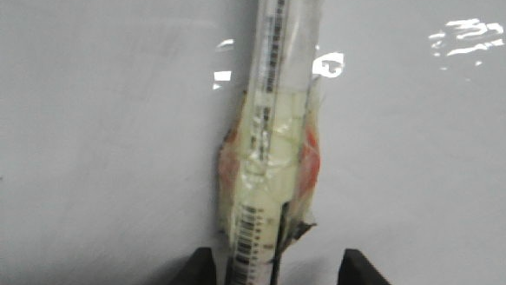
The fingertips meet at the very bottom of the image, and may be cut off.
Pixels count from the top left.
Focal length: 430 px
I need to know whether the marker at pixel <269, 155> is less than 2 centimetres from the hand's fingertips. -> No
